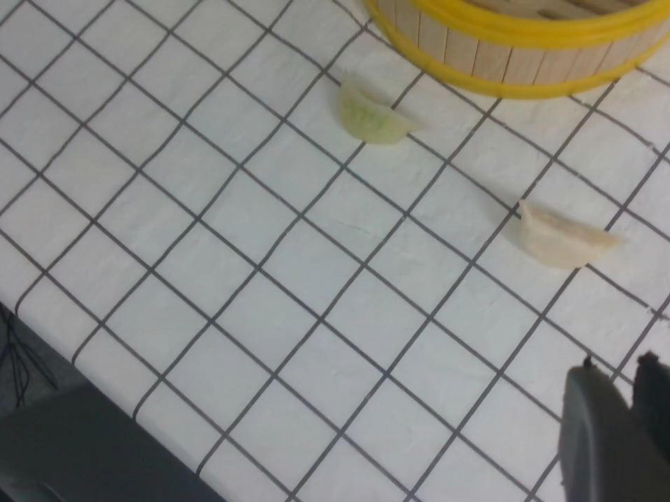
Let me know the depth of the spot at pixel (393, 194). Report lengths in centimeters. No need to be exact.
38
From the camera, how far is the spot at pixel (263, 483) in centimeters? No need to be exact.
34
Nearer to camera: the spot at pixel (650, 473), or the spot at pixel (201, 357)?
spot at pixel (650, 473)
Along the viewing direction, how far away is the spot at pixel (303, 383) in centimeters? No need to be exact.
36
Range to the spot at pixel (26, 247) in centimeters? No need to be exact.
39
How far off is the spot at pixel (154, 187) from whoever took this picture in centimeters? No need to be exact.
40
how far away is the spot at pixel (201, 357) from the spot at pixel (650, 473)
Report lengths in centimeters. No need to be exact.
31
